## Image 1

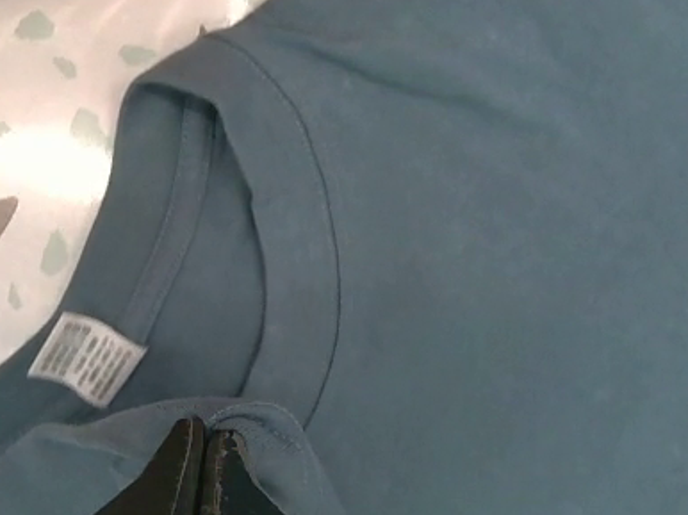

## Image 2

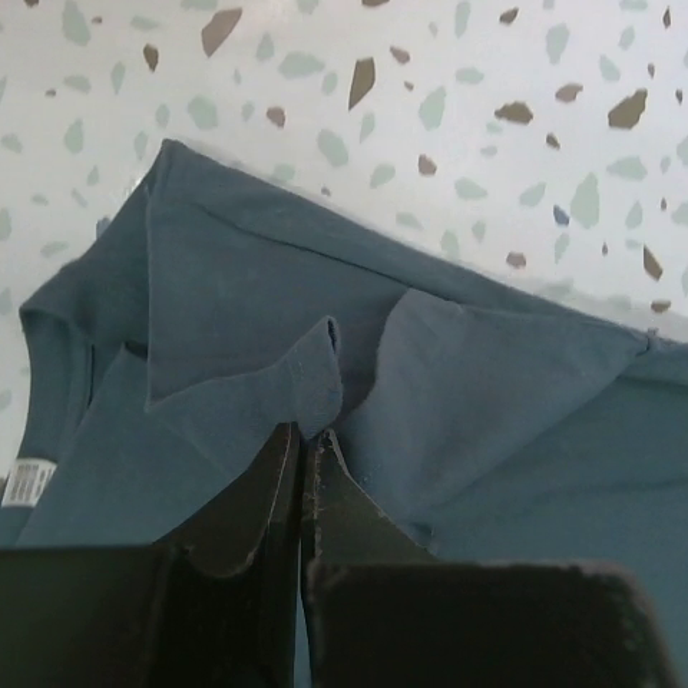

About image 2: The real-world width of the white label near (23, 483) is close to 2 cm.
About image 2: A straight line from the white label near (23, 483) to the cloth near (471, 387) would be 23 cm long.
